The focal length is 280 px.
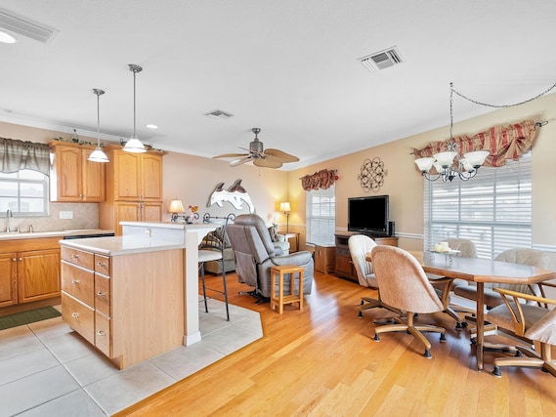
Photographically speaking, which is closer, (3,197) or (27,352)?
(27,352)

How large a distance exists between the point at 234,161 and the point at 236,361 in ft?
10.3

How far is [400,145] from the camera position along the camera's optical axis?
4877mm

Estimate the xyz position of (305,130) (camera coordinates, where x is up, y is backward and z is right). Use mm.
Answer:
(1292, -4674, 451)

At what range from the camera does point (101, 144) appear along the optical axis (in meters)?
4.66

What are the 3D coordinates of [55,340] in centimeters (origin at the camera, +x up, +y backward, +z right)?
(-126, -267, -213)

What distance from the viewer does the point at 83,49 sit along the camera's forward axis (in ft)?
7.62

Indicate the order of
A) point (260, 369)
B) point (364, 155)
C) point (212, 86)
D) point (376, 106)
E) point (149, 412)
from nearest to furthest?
1. point (149, 412)
2. point (260, 369)
3. point (212, 86)
4. point (376, 106)
5. point (364, 155)

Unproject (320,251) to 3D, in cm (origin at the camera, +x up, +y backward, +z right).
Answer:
(-87, -570, 85)

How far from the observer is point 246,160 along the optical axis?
4.52m

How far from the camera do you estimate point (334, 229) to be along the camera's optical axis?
6.42 meters

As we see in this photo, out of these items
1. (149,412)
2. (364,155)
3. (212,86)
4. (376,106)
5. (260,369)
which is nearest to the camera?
(149,412)

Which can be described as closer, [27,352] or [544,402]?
[544,402]

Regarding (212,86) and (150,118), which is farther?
(150,118)

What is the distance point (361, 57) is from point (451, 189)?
9.11 feet

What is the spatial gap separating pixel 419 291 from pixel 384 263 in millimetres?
366

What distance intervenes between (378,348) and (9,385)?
2.90m

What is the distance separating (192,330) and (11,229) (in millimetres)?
3234

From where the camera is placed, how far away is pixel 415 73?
9.15 feet

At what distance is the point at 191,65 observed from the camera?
262 cm

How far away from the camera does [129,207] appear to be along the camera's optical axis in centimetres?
449

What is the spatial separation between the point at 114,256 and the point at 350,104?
3.10 m

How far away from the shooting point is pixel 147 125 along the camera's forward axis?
4.34 m
